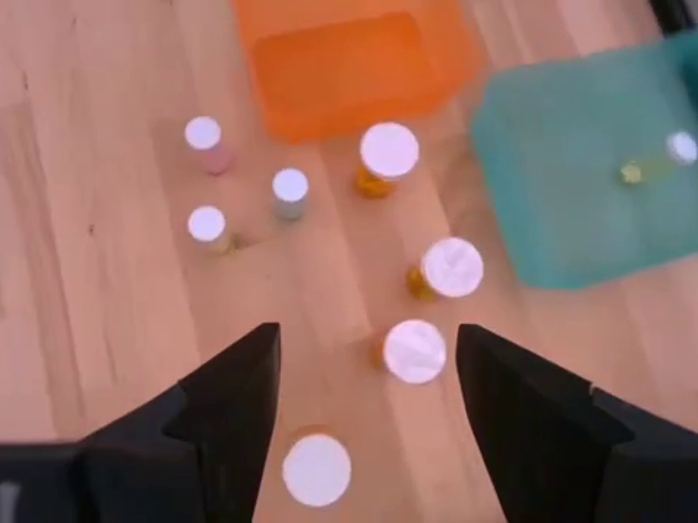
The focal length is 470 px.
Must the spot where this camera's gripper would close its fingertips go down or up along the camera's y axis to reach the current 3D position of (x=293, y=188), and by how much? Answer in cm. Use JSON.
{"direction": "up", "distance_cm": 7.3}

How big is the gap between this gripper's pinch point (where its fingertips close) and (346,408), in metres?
0.270

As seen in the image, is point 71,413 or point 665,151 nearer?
point 71,413

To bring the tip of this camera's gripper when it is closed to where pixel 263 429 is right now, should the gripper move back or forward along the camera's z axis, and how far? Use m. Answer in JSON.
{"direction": "back", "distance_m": 0.024}

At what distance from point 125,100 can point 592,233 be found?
0.429 metres

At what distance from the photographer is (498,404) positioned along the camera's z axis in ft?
0.297

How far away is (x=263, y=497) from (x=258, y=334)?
0.299 meters

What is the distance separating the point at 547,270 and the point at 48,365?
0.409 metres

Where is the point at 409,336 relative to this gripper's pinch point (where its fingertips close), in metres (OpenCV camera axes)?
(0.033, 0.032, 0.205)

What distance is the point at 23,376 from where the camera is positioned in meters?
0.340

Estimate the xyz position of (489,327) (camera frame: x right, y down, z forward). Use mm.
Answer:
(116, 55, 390)

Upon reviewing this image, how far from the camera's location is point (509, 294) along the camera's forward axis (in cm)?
39.9

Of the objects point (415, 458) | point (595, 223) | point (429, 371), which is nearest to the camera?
point (429, 371)

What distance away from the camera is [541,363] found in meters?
0.082

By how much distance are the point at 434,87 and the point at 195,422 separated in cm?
38.0

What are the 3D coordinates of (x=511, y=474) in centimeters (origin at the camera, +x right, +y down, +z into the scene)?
(3.0, 4.0, 8.8)

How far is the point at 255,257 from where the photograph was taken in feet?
1.247

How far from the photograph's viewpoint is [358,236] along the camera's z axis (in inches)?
15.57

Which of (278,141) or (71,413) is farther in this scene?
(278,141)

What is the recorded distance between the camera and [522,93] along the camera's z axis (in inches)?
17.58

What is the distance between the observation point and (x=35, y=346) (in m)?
0.345

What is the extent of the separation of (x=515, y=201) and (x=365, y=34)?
211mm

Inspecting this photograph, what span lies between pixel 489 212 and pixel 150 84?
0.321m

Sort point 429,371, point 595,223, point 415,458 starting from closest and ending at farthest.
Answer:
1. point 429,371
2. point 415,458
3. point 595,223

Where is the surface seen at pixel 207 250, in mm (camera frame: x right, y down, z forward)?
(-115, -9, 377)

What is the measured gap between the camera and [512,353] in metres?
0.087
